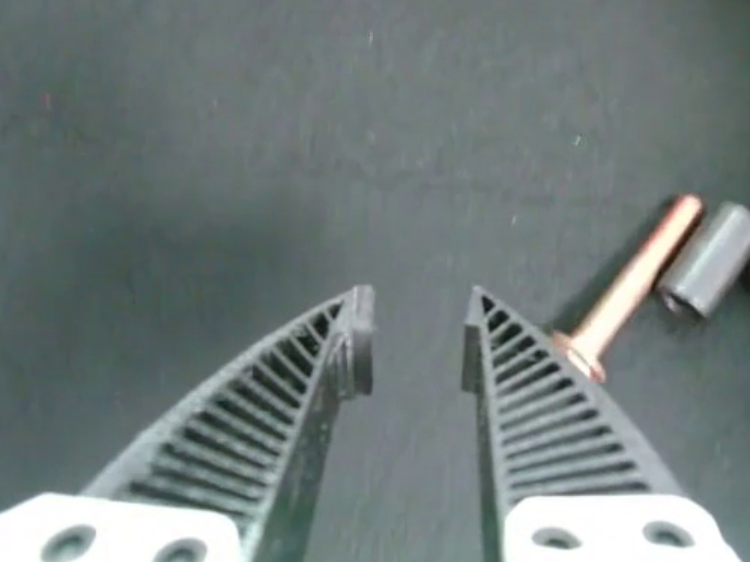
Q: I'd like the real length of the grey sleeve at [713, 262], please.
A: Tip to tip, the grey sleeve at [713, 262] measures about 3.6cm.
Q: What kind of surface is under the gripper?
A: It is a plain, dark grey surface with a few tiny specks on it.
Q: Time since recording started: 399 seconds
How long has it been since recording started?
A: It has been 399 seconds since recording started.
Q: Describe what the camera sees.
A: Two dark, ribbed gripper fingers with white bases reach in from the bottom of the view, open and holding nothing. To the right, a copper-coloured bolt-like piece lies beside a short grey cylinder on a dark surface.
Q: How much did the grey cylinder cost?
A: Can't tell from the photo.
